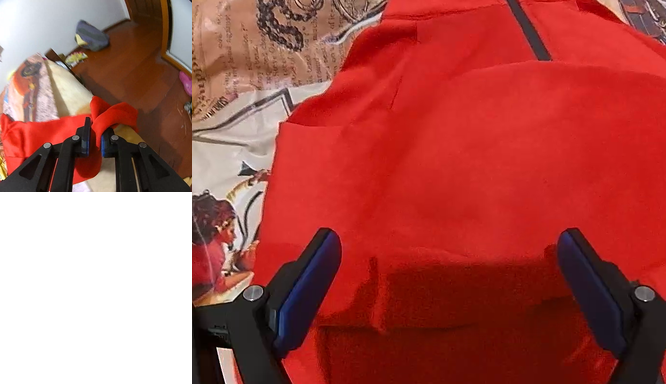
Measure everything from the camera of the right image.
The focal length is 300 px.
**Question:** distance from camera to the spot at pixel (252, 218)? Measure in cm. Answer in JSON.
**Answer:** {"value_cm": 24.6}

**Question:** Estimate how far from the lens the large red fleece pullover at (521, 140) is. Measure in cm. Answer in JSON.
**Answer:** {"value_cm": 16.8}

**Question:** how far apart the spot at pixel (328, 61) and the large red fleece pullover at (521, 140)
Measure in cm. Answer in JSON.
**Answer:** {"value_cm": 25.3}

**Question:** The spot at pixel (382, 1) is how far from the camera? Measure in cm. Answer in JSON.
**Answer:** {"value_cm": 29.6}

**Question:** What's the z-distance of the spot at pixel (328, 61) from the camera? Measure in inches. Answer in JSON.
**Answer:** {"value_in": 12.1}

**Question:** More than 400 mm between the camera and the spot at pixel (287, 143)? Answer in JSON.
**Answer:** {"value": false}

